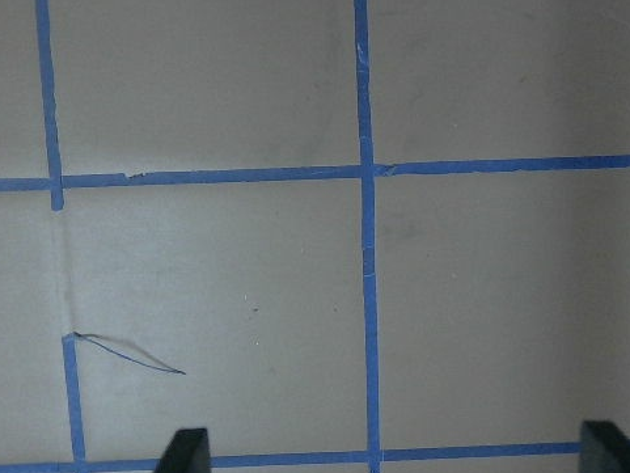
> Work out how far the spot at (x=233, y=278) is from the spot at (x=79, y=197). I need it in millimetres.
137 mm
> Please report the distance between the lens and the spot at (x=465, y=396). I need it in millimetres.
506 mm
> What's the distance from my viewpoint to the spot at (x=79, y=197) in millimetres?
490 mm
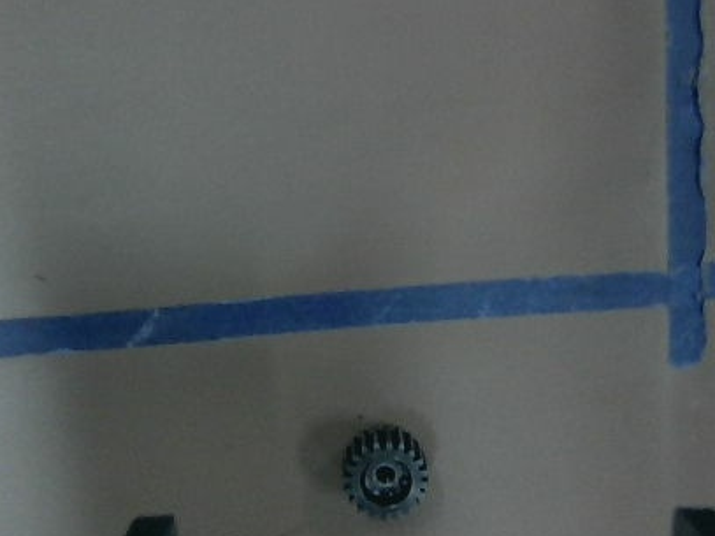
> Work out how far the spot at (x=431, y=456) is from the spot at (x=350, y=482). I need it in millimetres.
21 mm
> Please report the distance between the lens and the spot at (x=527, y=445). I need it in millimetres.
196 mm
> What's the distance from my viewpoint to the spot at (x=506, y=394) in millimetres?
193 mm
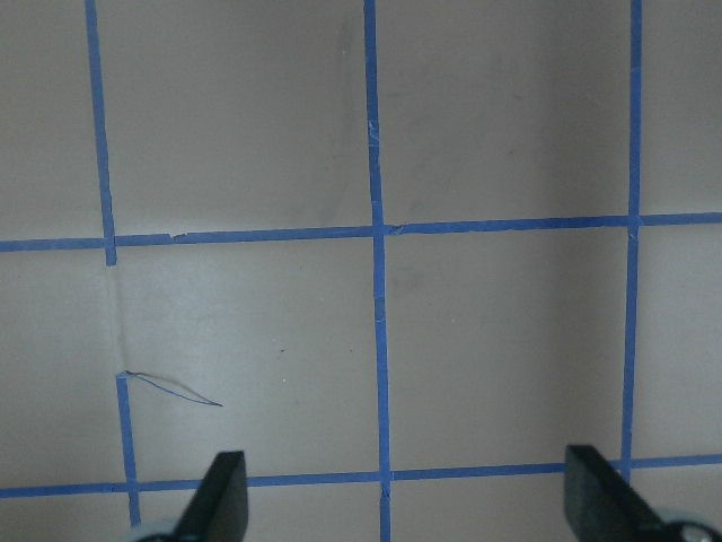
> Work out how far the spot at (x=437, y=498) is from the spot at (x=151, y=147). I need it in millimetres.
430 mm
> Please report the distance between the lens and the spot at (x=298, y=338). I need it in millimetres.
493 mm
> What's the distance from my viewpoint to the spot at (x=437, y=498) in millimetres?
518 mm
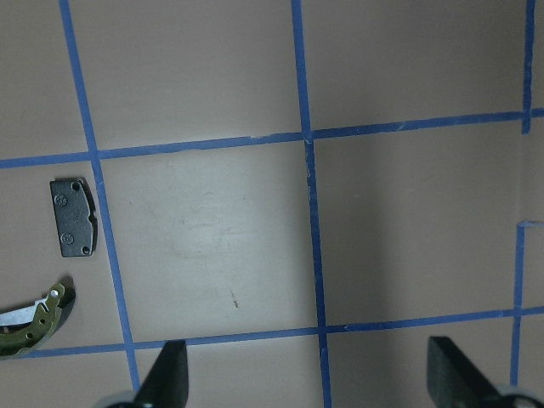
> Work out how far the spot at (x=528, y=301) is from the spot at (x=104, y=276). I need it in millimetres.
516 mm
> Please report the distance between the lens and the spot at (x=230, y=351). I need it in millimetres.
494 mm
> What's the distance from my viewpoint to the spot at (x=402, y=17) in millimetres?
412 mm
